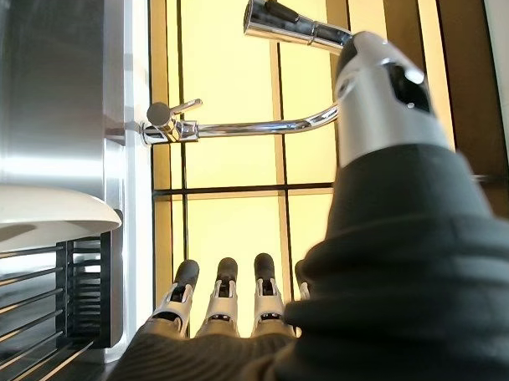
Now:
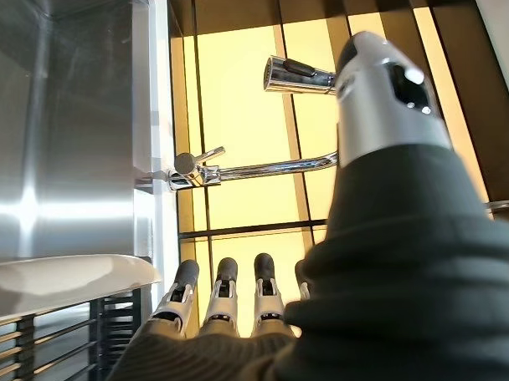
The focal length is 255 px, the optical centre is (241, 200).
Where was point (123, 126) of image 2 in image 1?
[93, 69]
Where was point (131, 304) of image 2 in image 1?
[99, 254]
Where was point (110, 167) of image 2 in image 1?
[79, 114]
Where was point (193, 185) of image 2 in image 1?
[169, 140]
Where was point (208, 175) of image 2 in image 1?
[185, 131]
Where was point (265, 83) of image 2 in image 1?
[245, 25]
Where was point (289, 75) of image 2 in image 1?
[270, 18]
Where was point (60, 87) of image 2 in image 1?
[23, 20]
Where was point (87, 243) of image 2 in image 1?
hidden
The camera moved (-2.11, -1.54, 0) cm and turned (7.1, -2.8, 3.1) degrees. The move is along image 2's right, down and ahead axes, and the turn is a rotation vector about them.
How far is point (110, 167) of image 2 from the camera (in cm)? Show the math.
Match in image 1: (79, 114)
Lens distortion: small
Without the rotation = (79, 114) rotated by (-7.1, 2.8, -3.1) degrees = (97, 158)
Shift in x = 97 - 110 = -13 px
Pixels from centre = 97 - 241 = -144 px
Depth = (focal length × move right - pixels from centre × move ahead) / shift = (255 × (-2.11) - (-144) × 0) / (-13) = (-538.05 - 0) / (-13) = -538.05 / (-13) = 41.4 cm
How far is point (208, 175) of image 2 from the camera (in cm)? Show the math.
Match in image 1: (185, 131)
Lens distortion: small
Without the rotation = (185, 131) rotated by (-7.1, 2.8, -3.1) degrees = (196, 167)
Shift in x = 196 - 208 = -12 px
Pixels from centre = 196 - 241 = -45 px
Depth = (focal length × move right - pixels from centre × move ahead) / shift = (255 × (-2.11) - (-45) × 0) / (-12) = (-538.05 - 0) / (-12) = -538.05 / (-12) = 44.8 cm
